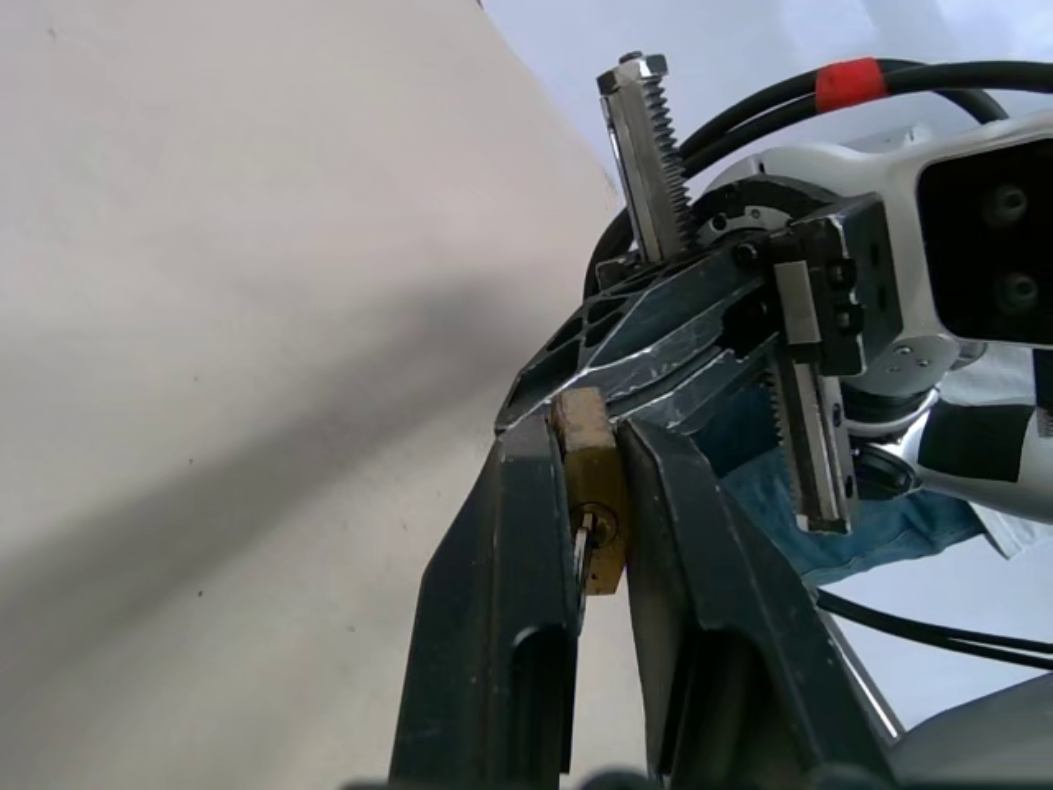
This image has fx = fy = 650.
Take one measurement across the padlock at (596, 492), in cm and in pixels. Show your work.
Physical span ≈ 3.1 cm
Opposite edges: (577, 389), (615, 589)
Span in pixels = √((615 − 577)² + (589 − 389)²) = 204 px
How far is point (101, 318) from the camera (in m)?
0.163
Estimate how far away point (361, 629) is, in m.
0.184
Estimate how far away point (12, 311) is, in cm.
14.7
